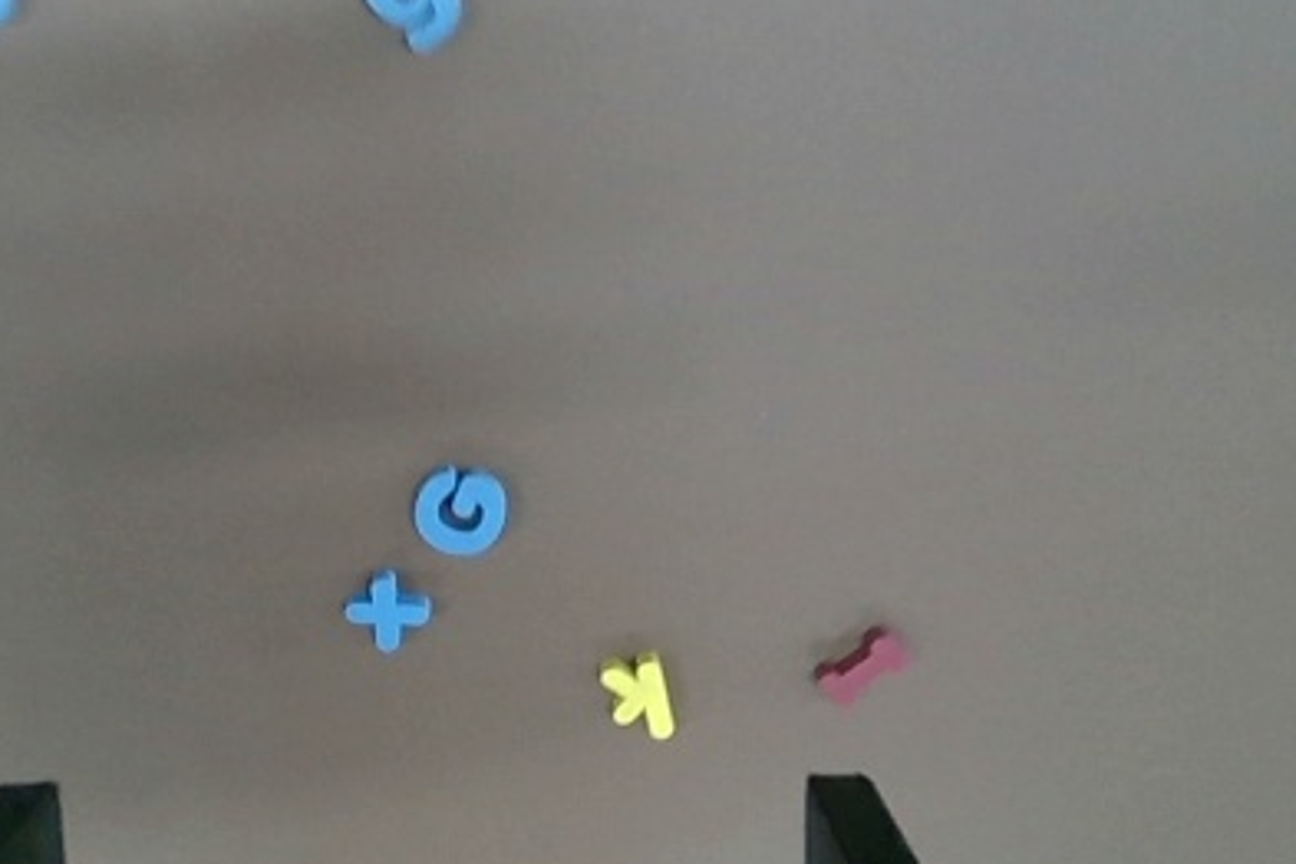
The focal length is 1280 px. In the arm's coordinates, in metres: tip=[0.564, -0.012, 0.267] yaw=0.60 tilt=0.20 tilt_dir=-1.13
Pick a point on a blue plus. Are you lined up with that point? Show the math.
Blue plus: pixel (390, 611)
Where the gripper would land: (501, 267)
Gap right in the image ~ -0.044 m
Gap up in the image ~ -0.128 m
Image right, in the arm's axes = (cos(yaw), sin(yaw)) = (cos(0.60), sin(0.60)) = (0.825, 0.565)
Image up, in the arm's axes = (-sin(yaw), cos(yaw)) = (-0.565, 0.825)
Move = gap right * image right + gap up * image up = -0.044 * (0.825, 0.565) + (-0.128) * (-0.565, 0.825) = (0.036, -0.130) m
Target = tip + move = (0.564, -0.012) + (0.036, -0.130) = (0.600, -0.142) m
Length of the move = sqrt(0.036**2 + (-0.130)**2) = 0.135 m
Lined up (within 0.02 m)? 0.135 >= 0.02, so no
